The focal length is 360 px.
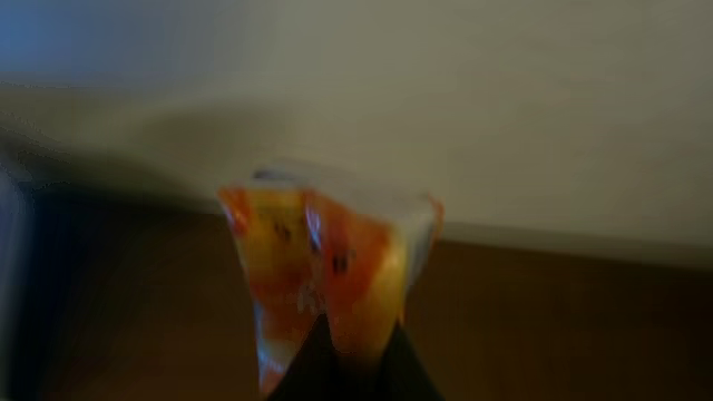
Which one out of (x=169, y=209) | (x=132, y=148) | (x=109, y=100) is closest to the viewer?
(x=109, y=100)

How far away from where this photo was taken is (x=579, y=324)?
0.956ft

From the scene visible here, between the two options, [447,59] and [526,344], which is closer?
[447,59]

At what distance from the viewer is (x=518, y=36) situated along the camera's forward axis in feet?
0.487

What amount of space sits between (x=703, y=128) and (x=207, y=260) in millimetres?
307

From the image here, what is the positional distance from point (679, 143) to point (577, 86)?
0.086 meters

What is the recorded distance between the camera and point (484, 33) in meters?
0.148

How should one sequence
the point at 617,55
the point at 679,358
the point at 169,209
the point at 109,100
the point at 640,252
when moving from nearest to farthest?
the point at 617,55
the point at 109,100
the point at 169,209
the point at 679,358
the point at 640,252

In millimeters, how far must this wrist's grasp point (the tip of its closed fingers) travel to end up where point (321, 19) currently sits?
118

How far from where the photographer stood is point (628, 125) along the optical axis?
191mm

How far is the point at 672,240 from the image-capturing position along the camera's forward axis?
309mm

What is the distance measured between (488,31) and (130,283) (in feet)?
0.831

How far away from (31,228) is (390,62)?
0.253 metres

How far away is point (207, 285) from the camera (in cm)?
24.6

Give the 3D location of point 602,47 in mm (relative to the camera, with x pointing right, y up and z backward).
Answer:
(106, 65, -152)

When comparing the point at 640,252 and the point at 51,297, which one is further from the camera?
the point at 640,252

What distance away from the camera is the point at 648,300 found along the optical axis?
0.316 m

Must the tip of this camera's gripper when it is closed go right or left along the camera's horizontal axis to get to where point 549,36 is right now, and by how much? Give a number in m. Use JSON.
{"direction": "right", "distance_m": 0.081}

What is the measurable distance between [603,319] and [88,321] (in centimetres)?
38.1

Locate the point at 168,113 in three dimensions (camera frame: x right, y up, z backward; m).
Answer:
(-0.098, 0.046, -0.192)

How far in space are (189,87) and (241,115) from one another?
2.8 centimetres

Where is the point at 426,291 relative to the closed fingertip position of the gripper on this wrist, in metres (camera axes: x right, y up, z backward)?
(0.056, -0.035, -0.182)

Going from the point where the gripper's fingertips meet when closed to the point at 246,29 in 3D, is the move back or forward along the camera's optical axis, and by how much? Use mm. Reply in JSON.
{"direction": "forward", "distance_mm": 53}

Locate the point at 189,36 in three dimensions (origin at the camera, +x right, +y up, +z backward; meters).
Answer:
(-0.069, 0.069, -0.151)

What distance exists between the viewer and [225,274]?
0.825 ft

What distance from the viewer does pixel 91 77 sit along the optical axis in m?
0.172

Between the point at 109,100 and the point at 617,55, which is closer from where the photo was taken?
the point at 617,55
